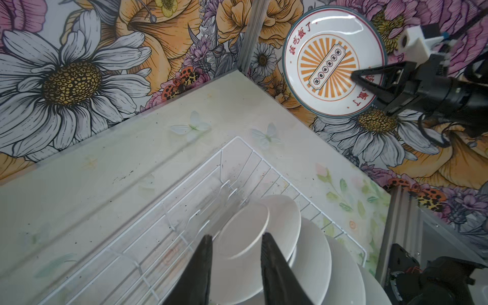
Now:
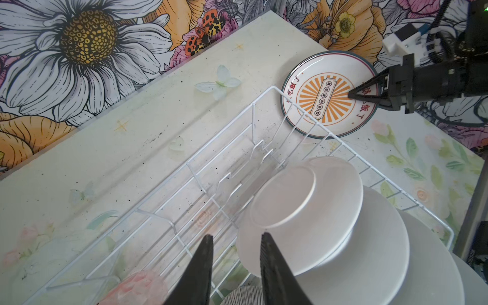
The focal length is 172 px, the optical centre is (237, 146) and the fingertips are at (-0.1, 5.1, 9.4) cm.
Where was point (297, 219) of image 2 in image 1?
[254, 249]
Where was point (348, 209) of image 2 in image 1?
[290, 237]
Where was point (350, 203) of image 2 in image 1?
[291, 233]
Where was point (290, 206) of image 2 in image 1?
[249, 238]
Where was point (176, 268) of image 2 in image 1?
out of view
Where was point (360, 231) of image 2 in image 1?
[301, 255]
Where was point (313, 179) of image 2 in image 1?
[267, 213]
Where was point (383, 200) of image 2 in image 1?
[317, 229]
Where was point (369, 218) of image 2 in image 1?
[306, 244]
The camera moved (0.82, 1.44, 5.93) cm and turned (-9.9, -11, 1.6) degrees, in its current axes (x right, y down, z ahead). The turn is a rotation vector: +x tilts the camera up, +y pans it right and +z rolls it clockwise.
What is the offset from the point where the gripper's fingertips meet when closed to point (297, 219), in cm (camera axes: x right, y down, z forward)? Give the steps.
Match in image 1: (254, 249)
Lens distortion: small
Corrected for the turn = (254, 249) rotated by (9.9, 11, -1.6) degrees = (288, 214)
Shift in x = 288 - 297 = -9 px, too small to triangulate
Depth by eye ≈ 19.4 cm
Right of the camera ≈ 6.8 cm
Down from the camera ≈ 7.7 cm
Offset = (right, down, depth) - fingertips = (6.8, 7.7, 19.4) - (-0.1, 5.1, 9.4) = (6.9, 2.6, 10.0) cm
Between the fingers? no
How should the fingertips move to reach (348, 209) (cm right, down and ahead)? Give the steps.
Match in image 1: (290, 237)
Lens distortion: small
Corrected for the turn = (290, 237) rotated by (9.9, 11, -1.6) degrees = (326, 205)
Shift in x = 326 - 348 = -22 px
Pixels from centre = 326 - 237 = 89 px
Depth = (focal length · move right - pixels from centre · move ahead) / shift = (172 · 0.82 - 89 · 5.93) / (-22) = (141.04 - 527.77) / (-22) = -386.73 / (-22) = 17.6 cm
Right of the camera ≈ 11.4 cm
Down from the camera ≈ 6.0 cm
Offset = (right, down, depth) - fingertips = (11.4, 6.0, 17.6) - (-0.1, 5.1, 9.4) = (11.5, 0.9, 8.2) cm
Between the fingers? no
